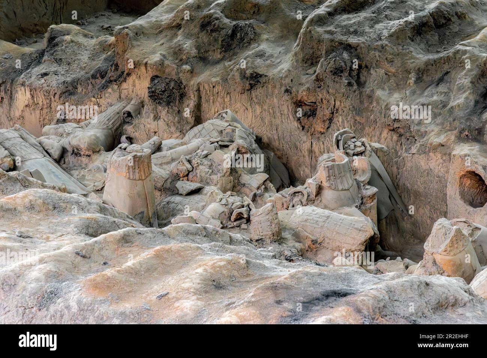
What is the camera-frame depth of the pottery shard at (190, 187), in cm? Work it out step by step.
Edges: (176, 182), (203, 188)
Real size across the view ≈ 36.6 cm
Size in pixels = √((203 − 176)² + (188 − 182)²) = 28 px
Focal length ≈ 590 px
Depth = focal length × real size / size in pixels = 590 × 36.6 / 28 = 771.2 cm
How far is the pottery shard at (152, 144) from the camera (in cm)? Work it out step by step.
Edges: (144, 148), (157, 136)
Real size across the view ≈ 27.6 cm
Size in pixels = √((157 − 144)² + (148 − 136)²) = 18 px
Depth = focal length × real size / size in pixels = 590 × 27.6 / 18 = 904.7 cm
